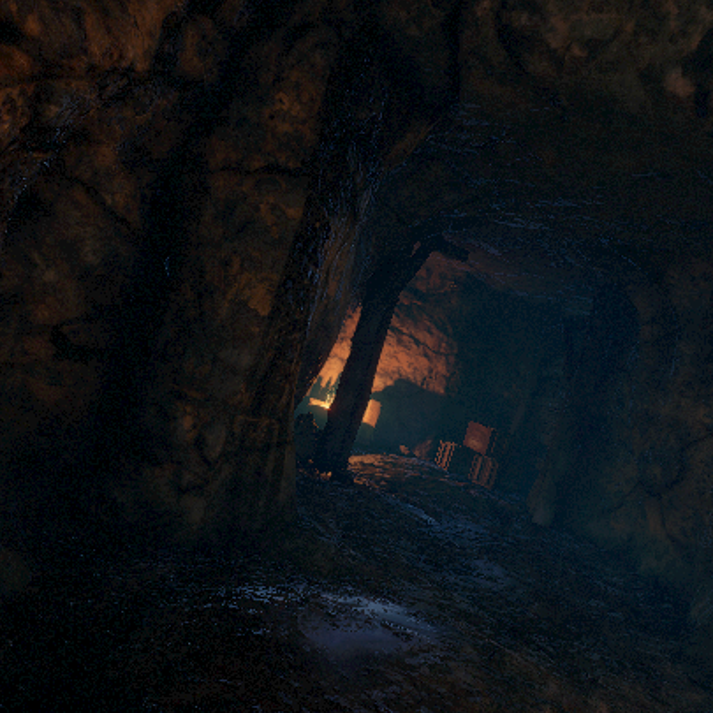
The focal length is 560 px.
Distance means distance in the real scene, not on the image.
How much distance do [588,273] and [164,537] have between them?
848 centimetres

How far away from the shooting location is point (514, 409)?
1393 cm

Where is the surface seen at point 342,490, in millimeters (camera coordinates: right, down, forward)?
(-169, 1742, 7333)

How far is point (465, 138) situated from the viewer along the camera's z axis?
6.25m

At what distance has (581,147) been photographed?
5.59 m

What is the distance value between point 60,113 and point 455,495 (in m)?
8.50

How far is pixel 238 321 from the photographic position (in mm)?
4470

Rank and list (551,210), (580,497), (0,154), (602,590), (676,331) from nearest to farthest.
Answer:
(0,154), (602,590), (551,210), (676,331), (580,497)

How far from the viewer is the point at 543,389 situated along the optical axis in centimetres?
1382

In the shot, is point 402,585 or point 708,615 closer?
point 402,585

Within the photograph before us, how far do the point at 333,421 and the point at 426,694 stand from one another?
6.01 meters

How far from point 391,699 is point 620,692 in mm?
2183

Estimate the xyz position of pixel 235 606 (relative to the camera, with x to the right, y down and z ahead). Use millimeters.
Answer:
(-706, 1466, 3320)

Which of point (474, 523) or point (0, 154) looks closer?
point (0, 154)

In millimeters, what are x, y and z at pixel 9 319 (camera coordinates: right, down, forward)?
(-2359, -252, 3923)

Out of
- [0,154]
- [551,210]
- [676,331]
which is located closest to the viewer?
[0,154]

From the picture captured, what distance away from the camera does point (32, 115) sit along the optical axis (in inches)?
111

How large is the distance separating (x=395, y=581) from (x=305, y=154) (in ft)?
11.9

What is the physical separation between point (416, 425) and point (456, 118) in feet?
29.3

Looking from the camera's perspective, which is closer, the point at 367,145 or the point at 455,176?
the point at 367,145

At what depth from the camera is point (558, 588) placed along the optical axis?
6316mm

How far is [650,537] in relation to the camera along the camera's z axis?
26.4 feet

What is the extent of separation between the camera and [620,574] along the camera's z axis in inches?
318
